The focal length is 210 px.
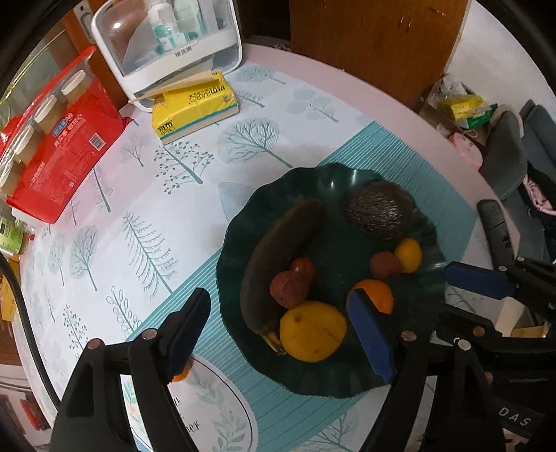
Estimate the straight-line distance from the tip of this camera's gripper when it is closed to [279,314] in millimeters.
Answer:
57

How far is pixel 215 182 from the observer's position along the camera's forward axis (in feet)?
0.845

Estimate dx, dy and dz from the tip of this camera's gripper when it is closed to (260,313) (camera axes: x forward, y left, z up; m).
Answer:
(0.043, 0.014, -0.032)

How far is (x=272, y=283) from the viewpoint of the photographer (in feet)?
0.552

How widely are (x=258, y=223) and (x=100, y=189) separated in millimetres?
306

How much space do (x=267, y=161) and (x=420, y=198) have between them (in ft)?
0.689

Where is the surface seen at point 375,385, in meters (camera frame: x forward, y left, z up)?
(0.147, -0.093, -0.140)

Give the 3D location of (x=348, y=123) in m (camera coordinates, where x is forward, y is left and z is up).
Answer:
(0.280, -0.109, 0.169)

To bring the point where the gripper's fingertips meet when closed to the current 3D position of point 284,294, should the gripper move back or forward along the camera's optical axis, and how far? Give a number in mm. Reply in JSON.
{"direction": "forward", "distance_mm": 31}

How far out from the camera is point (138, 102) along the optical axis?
28.3 centimetres

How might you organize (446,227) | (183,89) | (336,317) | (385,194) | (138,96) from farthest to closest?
1. (138,96)
2. (183,89)
3. (446,227)
4. (385,194)
5. (336,317)

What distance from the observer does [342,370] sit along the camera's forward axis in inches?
6.60

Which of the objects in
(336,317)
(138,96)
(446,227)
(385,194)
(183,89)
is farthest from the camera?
(138,96)

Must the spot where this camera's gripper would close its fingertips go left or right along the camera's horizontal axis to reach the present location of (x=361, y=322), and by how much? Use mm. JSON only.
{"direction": "right", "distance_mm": 42}

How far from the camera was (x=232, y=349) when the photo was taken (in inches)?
7.59

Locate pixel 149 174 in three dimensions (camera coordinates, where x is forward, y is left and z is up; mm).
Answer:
(273, 192, 93)

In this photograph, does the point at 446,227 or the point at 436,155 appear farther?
the point at 436,155

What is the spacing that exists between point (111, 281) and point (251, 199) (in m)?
0.223

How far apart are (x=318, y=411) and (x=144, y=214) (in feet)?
1.051

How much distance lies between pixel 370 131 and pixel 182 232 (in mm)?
300

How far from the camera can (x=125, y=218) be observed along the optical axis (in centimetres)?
25.1

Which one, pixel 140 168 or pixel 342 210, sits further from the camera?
pixel 140 168

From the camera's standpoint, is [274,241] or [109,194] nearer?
[274,241]

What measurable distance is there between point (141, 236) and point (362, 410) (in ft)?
1.113

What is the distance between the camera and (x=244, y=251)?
8.10 inches

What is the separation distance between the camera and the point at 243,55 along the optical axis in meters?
0.390

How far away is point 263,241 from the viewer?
0.634ft
